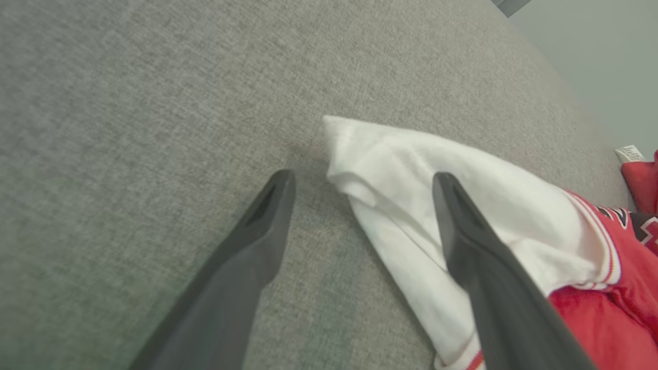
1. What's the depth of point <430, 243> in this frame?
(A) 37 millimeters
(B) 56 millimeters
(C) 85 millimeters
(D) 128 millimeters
D
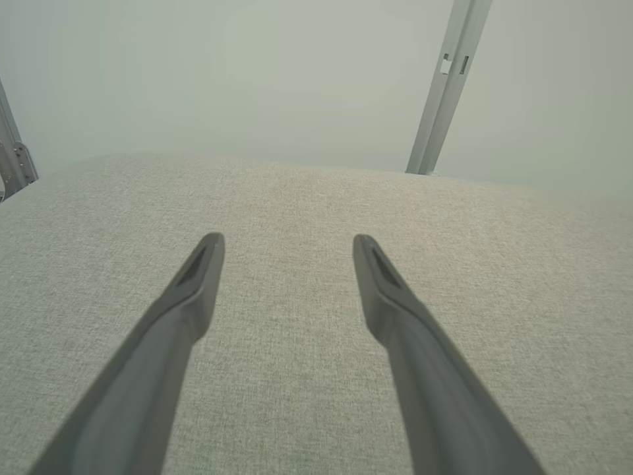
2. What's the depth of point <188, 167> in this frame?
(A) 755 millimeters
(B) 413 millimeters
B
